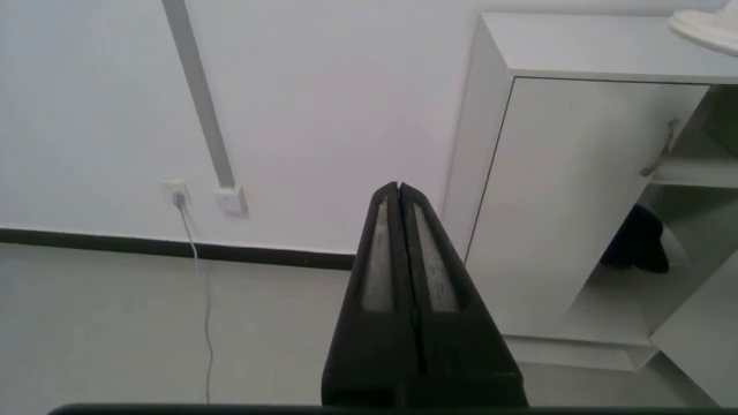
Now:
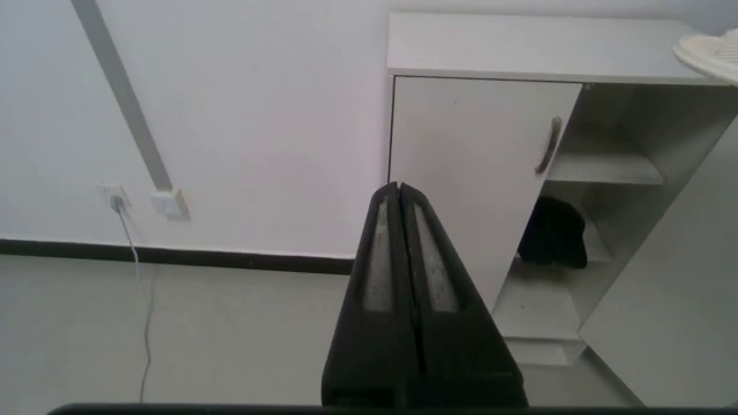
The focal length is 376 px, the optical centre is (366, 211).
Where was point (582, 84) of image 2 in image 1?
[710, 86]
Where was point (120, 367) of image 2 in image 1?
[182, 361]
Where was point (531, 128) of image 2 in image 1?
[643, 131]
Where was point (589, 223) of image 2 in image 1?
[666, 228]
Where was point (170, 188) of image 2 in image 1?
[232, 185]
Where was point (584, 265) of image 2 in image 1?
[665, 270]
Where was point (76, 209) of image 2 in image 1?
[138, 204]
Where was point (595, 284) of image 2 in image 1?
[669, 289]
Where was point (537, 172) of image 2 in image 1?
[643, 175]
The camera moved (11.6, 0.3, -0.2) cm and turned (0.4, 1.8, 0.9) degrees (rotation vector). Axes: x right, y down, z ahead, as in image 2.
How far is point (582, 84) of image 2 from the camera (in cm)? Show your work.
Same point in image 1: (710, 86)
Lens distortion: small
With the camera's turn undone = (710, 86) rotated by (-0.4, -1.8, -0.9) degrees = (686, 87)
Shift in x = 686 - 582 = 104 px
Pixels from centre = 686 - 366 = 320 px
Depth = (focal length * move right - pixels from centre * move ahead) / shift = (376 * 11.6 - 320 * (-0.2)) / 104 = (4361.6 - (-64)) / 104 = 4425.6 / 104 = 42.6 cm
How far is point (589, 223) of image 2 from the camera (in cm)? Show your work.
Same point in image 1: (666, 228)
Lens distortion: small
With the camera's turn undone = (666, 228) rotated by (-0.4, -1.8, -0.9) degrees = (647, 226)
Shift in x = 647 - 589 = 58 px
Pixels from centre = 647 - 366 = 281 px
Depth = (focal length * move right - pixels from centre * move ahead) / shift = (376 * 11.6 - 281 * (-0.2)) / 58 = (4361.6 - (-56.2)) / 58 = 4417.8 / 58 = 76.2 cm
